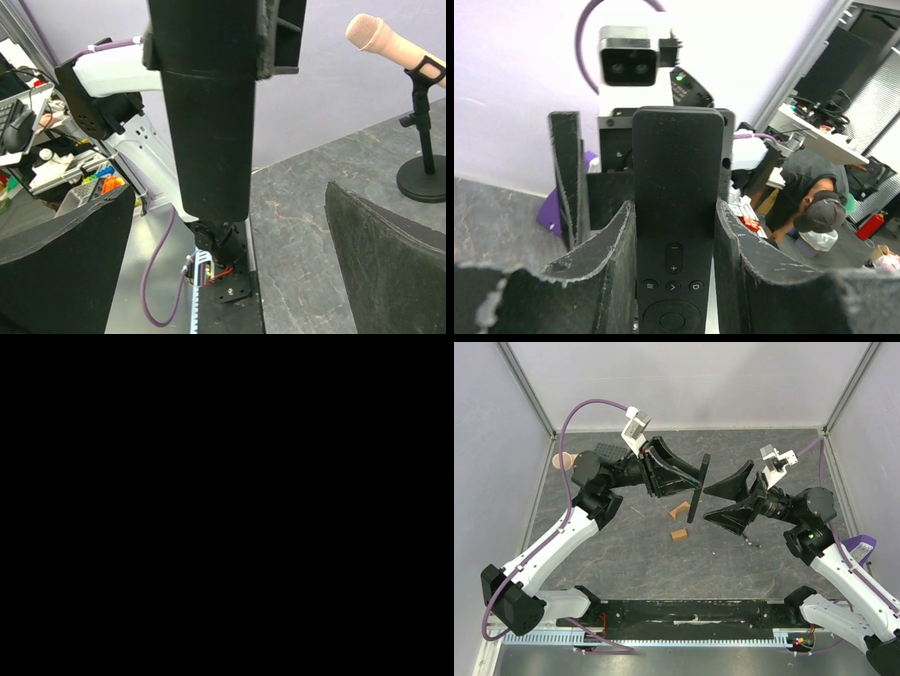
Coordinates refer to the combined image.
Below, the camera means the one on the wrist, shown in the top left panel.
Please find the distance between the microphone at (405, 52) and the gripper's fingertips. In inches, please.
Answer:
17.4 inches.
